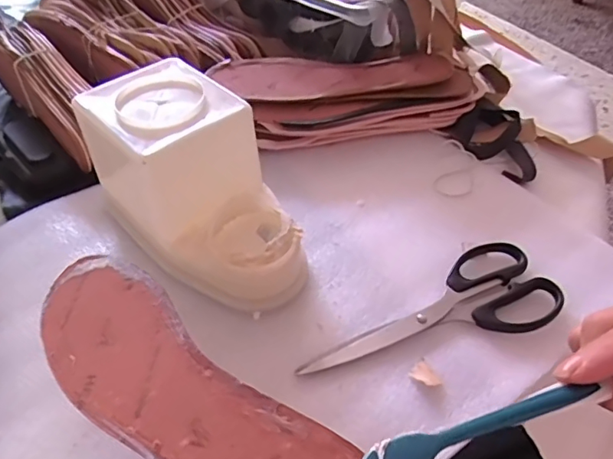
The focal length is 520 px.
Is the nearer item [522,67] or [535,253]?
[535,253]

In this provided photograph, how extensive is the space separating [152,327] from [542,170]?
408 millimetres

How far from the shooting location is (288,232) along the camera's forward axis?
0.389 m

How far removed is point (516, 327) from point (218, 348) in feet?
0.702

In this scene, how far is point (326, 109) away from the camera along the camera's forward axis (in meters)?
0.508

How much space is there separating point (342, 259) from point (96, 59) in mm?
362

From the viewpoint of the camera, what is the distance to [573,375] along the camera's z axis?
9.17 inches

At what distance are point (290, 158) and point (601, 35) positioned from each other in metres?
2.135

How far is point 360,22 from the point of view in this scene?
514 millimetres

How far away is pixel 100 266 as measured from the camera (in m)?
0.316

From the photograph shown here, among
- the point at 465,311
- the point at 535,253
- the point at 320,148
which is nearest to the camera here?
the point at 465,311

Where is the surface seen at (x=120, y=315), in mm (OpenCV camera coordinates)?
(-104, 48, 288)

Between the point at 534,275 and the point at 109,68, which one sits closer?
the point at 534,275

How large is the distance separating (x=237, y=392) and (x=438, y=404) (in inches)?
6.21

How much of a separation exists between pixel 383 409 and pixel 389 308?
80 millimetres

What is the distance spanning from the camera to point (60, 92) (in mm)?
512

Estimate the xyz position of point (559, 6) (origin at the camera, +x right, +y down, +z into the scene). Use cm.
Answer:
(111.1, -98.0, 226.7)

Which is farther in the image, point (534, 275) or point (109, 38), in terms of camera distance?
point (109, 38)

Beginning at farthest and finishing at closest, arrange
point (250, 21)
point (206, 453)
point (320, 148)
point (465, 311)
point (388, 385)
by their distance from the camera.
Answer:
point (250, 21) > point (320, 148) > point (465, 311) > point (388, 385) > point (206, 453)

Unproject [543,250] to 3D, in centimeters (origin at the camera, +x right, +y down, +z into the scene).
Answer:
(19.5, 1.7, 42.4)

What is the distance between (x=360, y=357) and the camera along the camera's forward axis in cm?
35.7

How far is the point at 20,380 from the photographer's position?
35.9 centimetres

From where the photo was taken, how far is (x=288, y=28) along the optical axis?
0.623m
